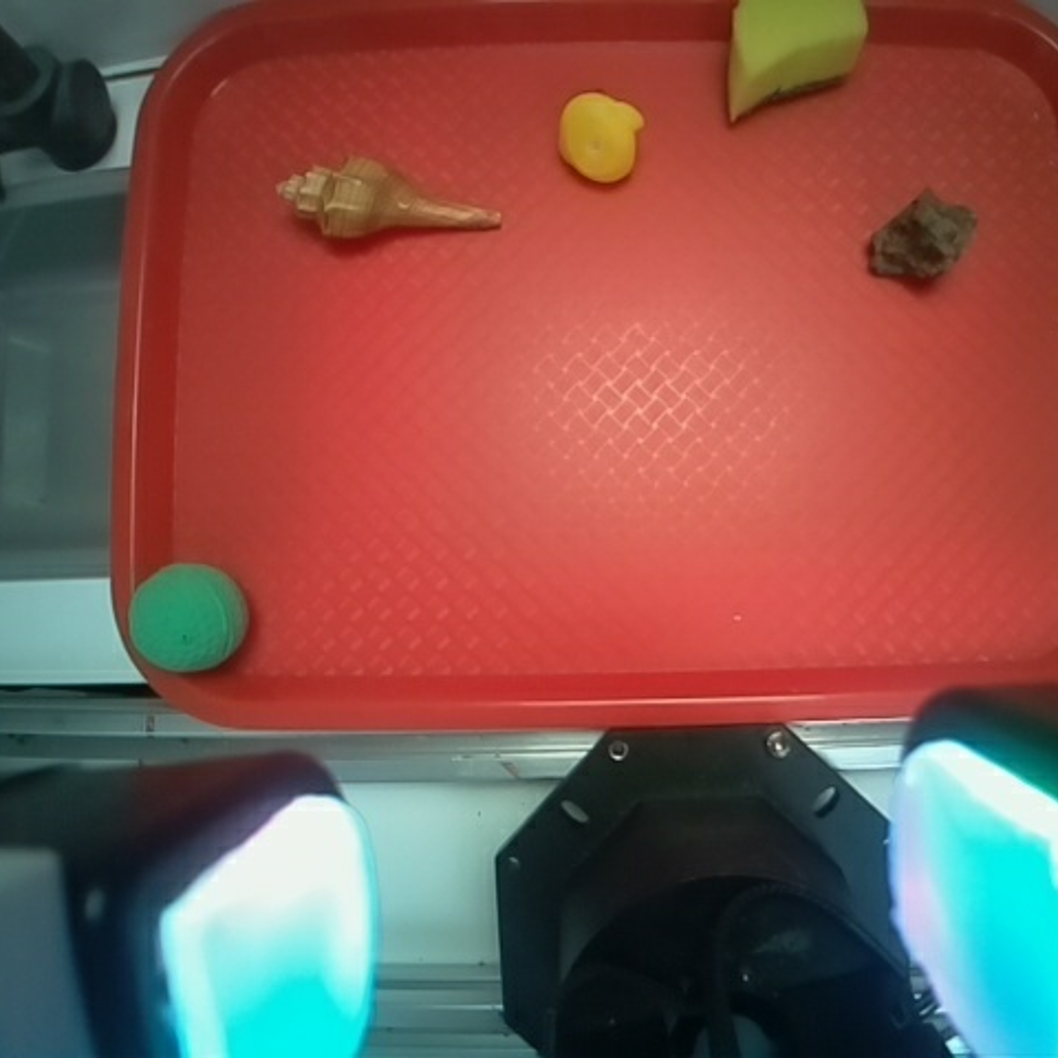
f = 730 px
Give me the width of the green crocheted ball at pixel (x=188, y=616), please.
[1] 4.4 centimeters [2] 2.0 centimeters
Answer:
[1] 4.4 centimeters
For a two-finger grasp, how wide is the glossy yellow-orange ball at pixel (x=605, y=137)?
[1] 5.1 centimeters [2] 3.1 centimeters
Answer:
[2] 3.1 centimeters
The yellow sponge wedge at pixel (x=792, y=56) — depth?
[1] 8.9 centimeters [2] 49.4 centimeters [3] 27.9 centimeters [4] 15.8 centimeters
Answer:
[3] 27.9 centimeters
